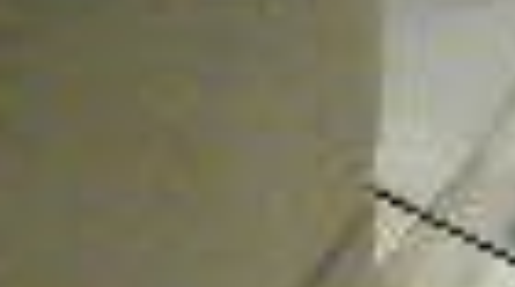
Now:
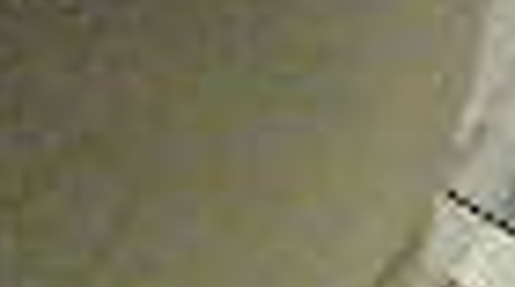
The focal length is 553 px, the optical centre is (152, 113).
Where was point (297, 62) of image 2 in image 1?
[104, 16]
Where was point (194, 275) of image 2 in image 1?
[35, 220]
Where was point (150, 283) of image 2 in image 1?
out of view
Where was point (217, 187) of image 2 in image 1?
[36, 127]
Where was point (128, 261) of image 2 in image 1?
out of view
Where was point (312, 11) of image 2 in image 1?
out of view
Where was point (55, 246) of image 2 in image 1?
out of view
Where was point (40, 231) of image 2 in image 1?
out of view
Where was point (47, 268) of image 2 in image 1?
out of view
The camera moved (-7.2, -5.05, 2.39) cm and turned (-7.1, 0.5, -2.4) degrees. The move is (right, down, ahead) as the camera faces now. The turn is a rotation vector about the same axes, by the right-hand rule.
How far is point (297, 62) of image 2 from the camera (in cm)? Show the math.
Same point in image 1: (104, 16)
Lens distortion: small
With the camera's turn undone = (104, 16) rotated by (7.1, -0.5, 2.4) degrees = (103, -59)
Parallax in x = 103 - 297 = -194 px
Pixels from centre = 103 - 152 = -49 px
Depth = (focal length * move right - pixels from centre * move ahead) / parallax = (553 * (-7.2) - (-49) * 2.39) / (-194) = (-3981.6 - (-117.11)) / (-194) = -3864.49 / (-194) = 19.9 cm
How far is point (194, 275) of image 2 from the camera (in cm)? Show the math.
Same point in image 1: (35, 220)
Lens distortion: small
With the camera's turn undone = (35, 220) rotated by (7.1, -0.5, 2.4) degrees = (29, 145)
Parallax in x = 29 - 194 = -165 px
Pixels from centre = 29 - 152 = -123 px
Depth = (focal length * move right - pixels from centre * move ahead) / parallax = (553 * (-7.2) - (-123) * 2.39) / (-165) = (-3981.6 - (-293.97)) / (-165) = -3687.63 / (-165) = 22.3 cm
